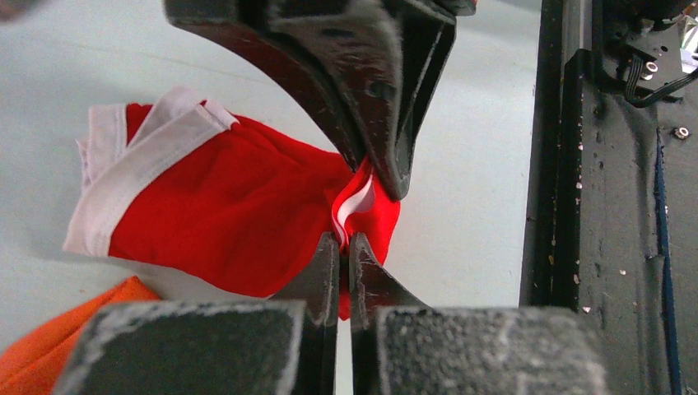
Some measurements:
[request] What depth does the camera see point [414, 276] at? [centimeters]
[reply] As far as I can tell, point [414, 276] is 20.9 centimeters from the camera.
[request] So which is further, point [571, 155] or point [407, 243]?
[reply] Depth comparison of point [571, 155] and point [407, 243]: the farther is point [571, 155].
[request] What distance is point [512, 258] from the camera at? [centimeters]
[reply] The distance from the camera to point [512, 258] is 22.1 centimeters.
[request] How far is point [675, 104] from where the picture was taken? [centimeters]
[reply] The z-distance from the camera to point [675, 104] is 27.8 centimeters.
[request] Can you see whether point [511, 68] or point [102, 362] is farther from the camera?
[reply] Of point [511, 68] and point [102, 362], the one with the larger depth is point [511, 68].
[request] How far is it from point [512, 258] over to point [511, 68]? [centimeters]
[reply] Measured in 3D, the distance from point [512, 258] to point [511, 68] is 15.6 centimeters.
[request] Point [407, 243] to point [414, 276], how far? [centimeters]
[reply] Measured in 3D, the distance from point [407, 243] to point [414, 276] is 2.0 centimeters.
